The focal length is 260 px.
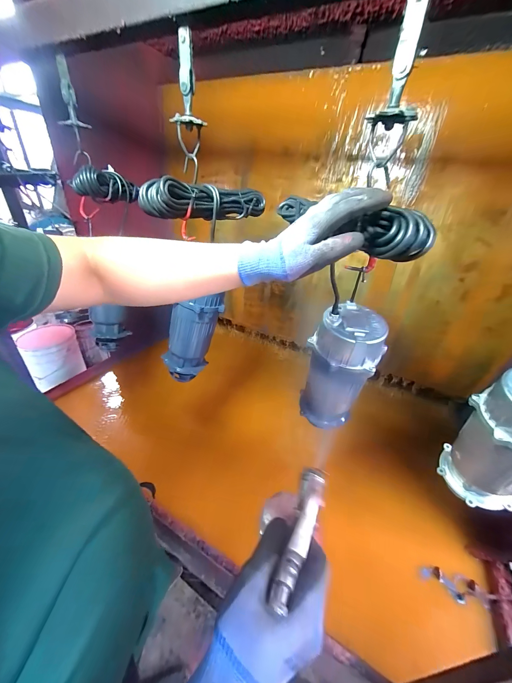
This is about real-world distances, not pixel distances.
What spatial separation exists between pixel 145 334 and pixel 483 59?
1.830 m

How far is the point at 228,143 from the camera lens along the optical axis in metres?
1.242

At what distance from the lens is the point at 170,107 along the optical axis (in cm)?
132.2

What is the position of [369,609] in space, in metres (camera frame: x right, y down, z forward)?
(0.354, 0.834, 0.804)

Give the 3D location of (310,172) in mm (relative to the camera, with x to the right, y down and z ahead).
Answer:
(243, -753, 1153)

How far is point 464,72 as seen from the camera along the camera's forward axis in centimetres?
85.8

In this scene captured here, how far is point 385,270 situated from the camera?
38.55 inches

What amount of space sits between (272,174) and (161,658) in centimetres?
200.2

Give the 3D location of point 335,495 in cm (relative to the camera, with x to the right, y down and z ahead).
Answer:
(33.4, 64.2, 108.0)

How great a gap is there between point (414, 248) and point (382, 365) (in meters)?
1.207

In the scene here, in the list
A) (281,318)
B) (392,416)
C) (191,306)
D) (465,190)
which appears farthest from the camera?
(281,318)

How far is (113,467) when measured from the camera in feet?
1.133

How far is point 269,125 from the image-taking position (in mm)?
1133

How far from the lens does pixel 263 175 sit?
125.5 cm

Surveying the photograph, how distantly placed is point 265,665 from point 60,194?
1507mm

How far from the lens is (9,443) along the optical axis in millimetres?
225

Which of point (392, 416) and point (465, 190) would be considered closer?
point (465, 190)

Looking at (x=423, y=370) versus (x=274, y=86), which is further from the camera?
(x=423, y=370)

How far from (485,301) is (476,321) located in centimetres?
8.6

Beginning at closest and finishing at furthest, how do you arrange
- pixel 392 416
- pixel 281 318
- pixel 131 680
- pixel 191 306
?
pixel 131 680, pixel 191 306, pixel 392 416, pixel 281 318

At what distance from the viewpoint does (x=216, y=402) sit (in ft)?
4.499

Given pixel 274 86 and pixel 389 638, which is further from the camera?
pixel 274 86

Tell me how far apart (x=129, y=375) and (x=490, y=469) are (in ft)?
5.260
